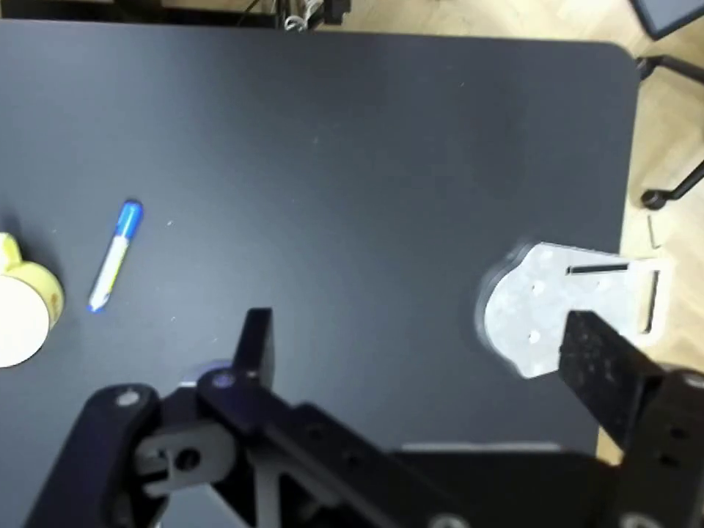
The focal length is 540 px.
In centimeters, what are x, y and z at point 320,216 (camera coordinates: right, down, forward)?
(-3.8, -5.7, 64.6)

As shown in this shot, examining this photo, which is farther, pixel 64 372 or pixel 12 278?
pixel 64 372

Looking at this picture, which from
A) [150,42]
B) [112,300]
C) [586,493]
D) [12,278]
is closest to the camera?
[586,493]

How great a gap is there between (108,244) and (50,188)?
8.2 cm

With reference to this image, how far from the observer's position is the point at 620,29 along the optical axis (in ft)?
5.27

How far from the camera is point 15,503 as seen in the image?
616mm

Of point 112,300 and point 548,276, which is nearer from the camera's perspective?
point 112,300

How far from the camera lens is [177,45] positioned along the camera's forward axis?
0.56m

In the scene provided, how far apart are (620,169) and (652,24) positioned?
0.46 metres

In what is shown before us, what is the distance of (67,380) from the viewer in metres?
0.60

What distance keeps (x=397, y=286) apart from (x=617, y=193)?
33.2cm

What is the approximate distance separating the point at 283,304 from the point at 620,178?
1.597 feet

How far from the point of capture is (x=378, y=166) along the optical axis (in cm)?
65.3

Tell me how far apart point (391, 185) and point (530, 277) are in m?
0.23

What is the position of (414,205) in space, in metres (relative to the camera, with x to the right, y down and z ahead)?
(0.077, -0.073, 0.677)

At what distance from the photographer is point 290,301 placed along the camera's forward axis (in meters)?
0.66

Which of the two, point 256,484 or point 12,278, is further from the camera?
point 12,278

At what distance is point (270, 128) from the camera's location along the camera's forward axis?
1.992ft

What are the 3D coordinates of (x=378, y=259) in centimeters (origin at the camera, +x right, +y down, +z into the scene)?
(3.3, -0.5, 67.8)

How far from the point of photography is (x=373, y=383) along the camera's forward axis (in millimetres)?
713

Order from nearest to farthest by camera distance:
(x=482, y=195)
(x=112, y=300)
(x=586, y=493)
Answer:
(x=586, y=493) → (x=112, y=300) → (x=482, y=195)

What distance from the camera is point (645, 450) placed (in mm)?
90

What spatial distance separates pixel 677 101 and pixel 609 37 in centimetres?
31.5
